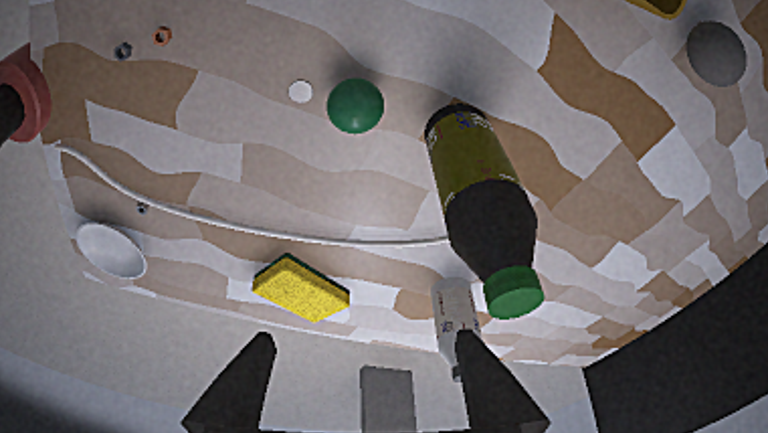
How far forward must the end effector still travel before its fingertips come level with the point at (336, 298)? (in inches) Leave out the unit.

8

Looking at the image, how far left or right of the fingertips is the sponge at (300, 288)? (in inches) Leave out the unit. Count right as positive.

-3

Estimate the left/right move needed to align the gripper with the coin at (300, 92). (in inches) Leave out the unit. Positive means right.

-2

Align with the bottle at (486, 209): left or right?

right

